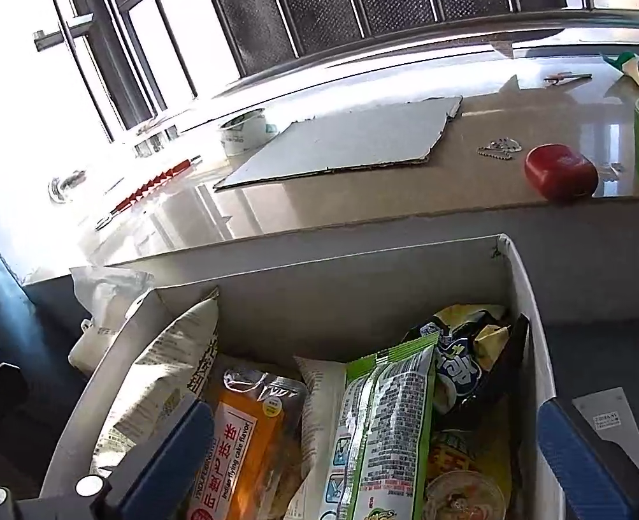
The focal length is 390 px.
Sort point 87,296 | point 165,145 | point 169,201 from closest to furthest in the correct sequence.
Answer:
point 87,296 < point 169,201 < point 165,145

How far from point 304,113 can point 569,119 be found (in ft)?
1.371

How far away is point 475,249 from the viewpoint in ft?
0.729

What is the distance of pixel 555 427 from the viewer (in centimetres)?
8.3

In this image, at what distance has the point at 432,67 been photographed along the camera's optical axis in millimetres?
615

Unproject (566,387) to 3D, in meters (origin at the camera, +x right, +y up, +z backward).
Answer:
(0.178, -0.091, -0.233)

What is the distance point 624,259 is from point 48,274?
724mm

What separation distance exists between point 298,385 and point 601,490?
20.7 cm

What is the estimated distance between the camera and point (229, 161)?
0.564 m

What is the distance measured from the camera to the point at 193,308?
0.936 ft

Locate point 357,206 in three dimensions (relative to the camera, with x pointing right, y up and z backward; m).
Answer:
(0.029, 0.042, -0.307)

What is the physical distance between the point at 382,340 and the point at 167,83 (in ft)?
2.509

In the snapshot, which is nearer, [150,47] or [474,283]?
[474,283]

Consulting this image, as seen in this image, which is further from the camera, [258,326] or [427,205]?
[258,326]

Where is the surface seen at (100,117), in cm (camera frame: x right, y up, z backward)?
(-49.7, 32.2, -74.0)

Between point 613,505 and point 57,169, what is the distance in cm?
89.8

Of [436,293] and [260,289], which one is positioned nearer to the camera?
[436,293]

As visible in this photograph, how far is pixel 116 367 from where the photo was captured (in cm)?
27.0

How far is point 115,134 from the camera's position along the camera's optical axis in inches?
30.67

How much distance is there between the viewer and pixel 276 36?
63.0 cm

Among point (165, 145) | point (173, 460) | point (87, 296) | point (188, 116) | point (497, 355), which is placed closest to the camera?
point (173, 460)

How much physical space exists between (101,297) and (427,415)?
1.183ft

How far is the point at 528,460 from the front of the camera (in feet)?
0.535
